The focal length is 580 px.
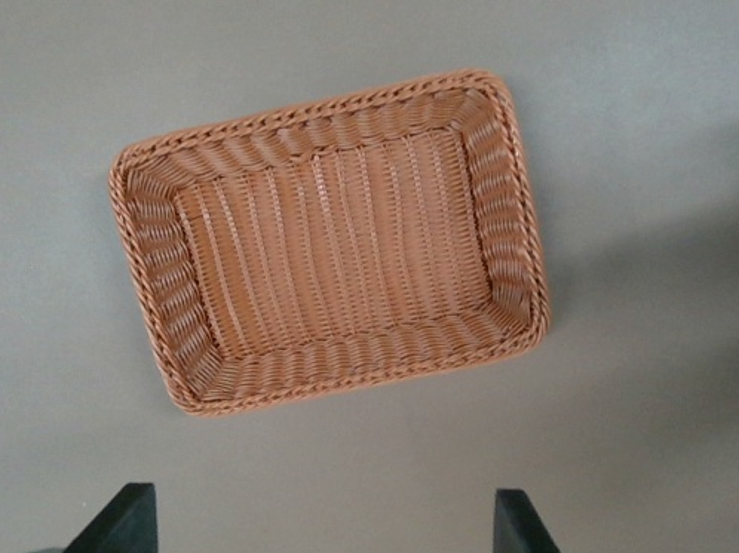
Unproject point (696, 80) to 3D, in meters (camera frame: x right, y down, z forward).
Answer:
(0.302, -0.180, 0.539)

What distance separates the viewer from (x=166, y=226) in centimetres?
53.0

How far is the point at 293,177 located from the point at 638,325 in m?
0.366

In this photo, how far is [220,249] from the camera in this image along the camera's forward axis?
54.8cm

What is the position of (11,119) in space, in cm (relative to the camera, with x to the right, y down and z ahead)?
(-33.6, -14.7, 53.7)

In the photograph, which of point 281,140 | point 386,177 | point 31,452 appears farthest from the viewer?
point 31,452

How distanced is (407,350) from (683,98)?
1.137 ft

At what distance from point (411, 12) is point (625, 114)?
21.9cm

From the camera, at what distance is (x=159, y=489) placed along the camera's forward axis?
584 mm

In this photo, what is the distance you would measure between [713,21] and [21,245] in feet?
2.231

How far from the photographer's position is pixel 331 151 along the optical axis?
1.757 feet

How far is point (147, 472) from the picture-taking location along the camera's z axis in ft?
1.906

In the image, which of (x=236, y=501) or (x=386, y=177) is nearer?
(x=386, y=177)

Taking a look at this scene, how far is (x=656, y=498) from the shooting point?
23.18 inches

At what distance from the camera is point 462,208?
1.787 feet

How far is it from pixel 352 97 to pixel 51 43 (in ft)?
0.950

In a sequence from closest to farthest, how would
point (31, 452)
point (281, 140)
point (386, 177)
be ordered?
point (281, 140), point (386, 177), point (31, 452)

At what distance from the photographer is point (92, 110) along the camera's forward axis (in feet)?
1.760

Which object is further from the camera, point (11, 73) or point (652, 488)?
point (652, 488)

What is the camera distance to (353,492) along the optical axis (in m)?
0.586

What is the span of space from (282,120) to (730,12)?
41.7 cm

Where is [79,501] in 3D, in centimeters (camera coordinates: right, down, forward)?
(-30.4, 23.6, 58.4)
